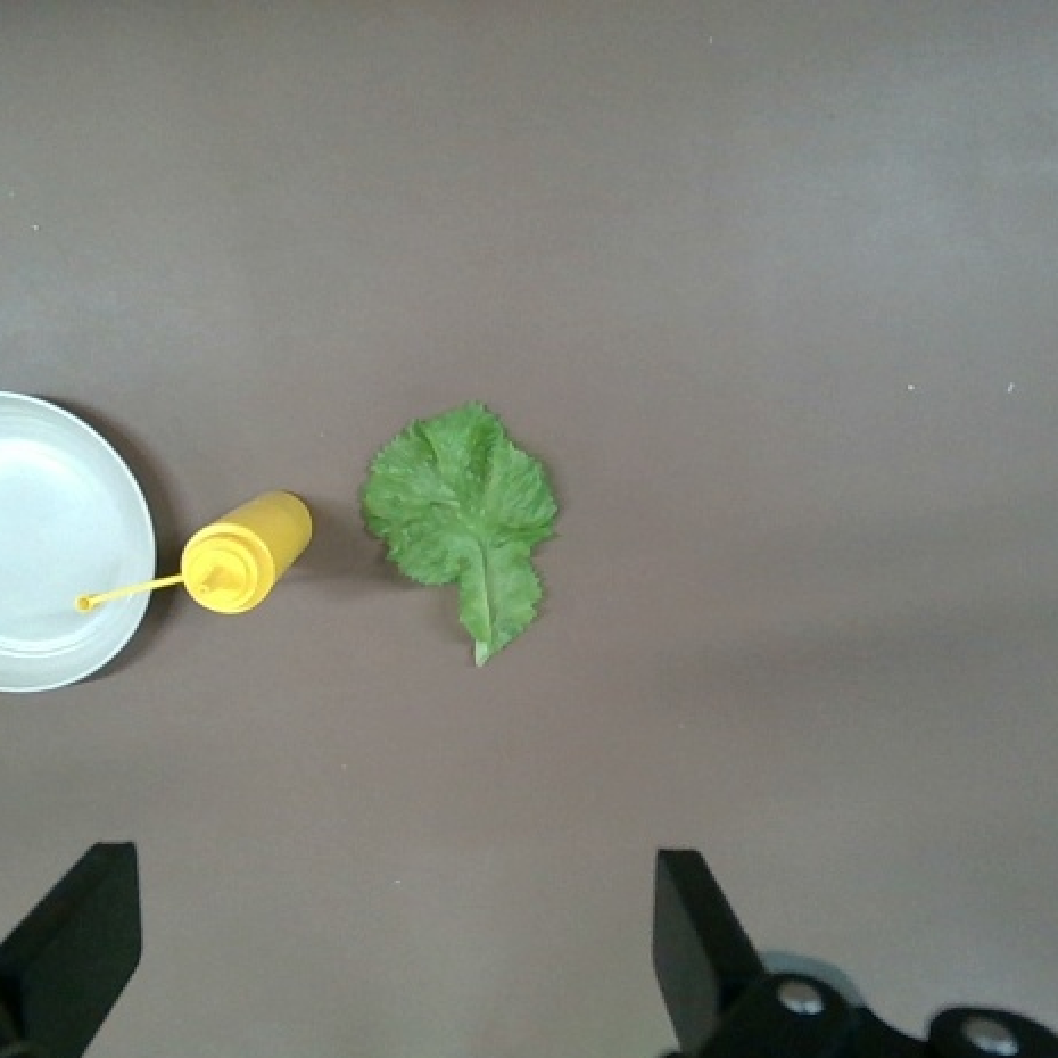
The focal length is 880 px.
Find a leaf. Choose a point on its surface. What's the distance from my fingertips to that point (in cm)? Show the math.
Where the fingertips would meet: at (404, 870), depth ≈ 16.4 cm
Leaf: at (460, 501), depth ≈ 56.7 cm
Forward = object depth - fingertip depth = 56.7 - 16.4 = 40.3 cm
Right of the fingertips ≈ 0.9 cm
Down from the fingertips ≈ -9.1 cm
Straight-line distance = sqrt(forward^2 + right^2 + down^2) = sqrt(40.3^2 + 0.9^2 + (-9.1)^2) = 41.3 cm
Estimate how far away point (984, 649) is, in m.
0.598
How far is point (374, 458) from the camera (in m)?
0.578
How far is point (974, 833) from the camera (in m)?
0.623
